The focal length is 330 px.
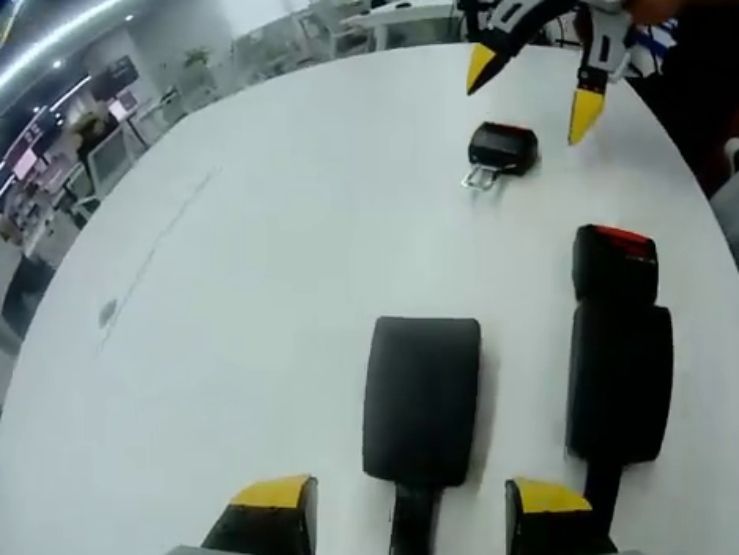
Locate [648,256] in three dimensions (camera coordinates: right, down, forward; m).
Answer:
(0.147, -0.017, 0.132)

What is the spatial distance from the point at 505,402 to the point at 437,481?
0.172ft

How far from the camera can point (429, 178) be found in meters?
0.268

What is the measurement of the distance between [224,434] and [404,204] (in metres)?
0.206

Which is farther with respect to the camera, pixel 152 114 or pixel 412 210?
pixel 152 114

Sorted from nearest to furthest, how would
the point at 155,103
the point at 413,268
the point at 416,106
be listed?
the point at 413,268
the point at 416,106
the point at 155,103

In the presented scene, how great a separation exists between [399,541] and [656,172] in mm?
346

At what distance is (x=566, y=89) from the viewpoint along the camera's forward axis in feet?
1.130

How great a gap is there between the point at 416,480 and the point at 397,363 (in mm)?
52

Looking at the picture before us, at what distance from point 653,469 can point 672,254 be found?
14.9 cm

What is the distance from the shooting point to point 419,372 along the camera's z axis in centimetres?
13.7

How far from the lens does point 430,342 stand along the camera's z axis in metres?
0.143

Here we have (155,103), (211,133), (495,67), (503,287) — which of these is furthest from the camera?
(155,103)

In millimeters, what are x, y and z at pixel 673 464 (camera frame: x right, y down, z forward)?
(147, 87, 92)

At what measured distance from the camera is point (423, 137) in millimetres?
315

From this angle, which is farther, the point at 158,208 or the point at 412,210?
the point at 158,208

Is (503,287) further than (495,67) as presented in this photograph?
No

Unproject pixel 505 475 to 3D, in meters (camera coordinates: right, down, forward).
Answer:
(0.060, 0.088, 0.122)

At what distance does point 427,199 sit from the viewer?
25.1 centimetres

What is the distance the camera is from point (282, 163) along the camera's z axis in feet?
1.202

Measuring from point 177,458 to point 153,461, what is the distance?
2.9 centimetres

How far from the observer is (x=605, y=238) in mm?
147

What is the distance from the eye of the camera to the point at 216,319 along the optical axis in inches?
9.40
